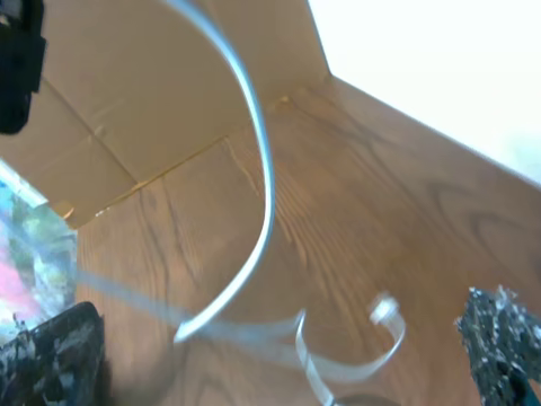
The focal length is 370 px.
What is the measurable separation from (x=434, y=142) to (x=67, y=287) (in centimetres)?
106.6

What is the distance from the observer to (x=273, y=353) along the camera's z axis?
1.719 ft

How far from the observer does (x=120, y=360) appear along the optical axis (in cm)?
62.3

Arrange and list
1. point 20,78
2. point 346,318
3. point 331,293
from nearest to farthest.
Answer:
1. point 20,78
2. point 346,318
3. point 331,293

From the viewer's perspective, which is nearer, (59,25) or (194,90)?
(59,25)

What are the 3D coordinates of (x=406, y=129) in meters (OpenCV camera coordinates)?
(0.274, -0.149, 0.732)

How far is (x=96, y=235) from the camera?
3.022 ft

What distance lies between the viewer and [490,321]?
3.25 inches

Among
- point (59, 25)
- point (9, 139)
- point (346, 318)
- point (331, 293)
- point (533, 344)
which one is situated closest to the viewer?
point (533, 344)

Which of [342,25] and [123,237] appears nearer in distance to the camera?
[342,25]

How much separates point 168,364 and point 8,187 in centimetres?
63.3

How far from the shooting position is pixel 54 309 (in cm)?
111.6

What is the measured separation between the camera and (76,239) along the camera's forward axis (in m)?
0.944

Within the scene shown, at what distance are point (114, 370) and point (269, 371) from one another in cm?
28.7

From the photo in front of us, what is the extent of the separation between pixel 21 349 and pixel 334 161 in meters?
0.715

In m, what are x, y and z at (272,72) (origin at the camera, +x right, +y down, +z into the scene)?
(0.005, -0.339, 0.951)

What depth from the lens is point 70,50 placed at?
762 mm

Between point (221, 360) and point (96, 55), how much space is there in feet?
2.209

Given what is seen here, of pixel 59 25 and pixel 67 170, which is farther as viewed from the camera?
pixel 67 170

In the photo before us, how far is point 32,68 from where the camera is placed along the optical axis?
6.60 inches

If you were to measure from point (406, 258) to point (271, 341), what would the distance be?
9.23 inches

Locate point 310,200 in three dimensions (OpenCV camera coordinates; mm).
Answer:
(77, -5, 703)

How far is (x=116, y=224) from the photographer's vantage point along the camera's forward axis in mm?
912
